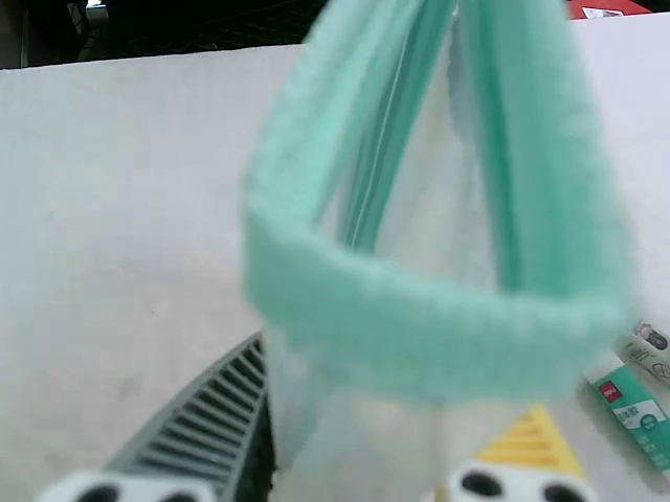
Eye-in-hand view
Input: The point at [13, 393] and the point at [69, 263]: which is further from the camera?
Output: The point at [69, 263].
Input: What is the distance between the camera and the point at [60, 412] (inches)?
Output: 9.1 in.
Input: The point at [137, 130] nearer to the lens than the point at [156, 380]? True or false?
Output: False.
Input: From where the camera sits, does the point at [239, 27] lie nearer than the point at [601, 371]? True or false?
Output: False.
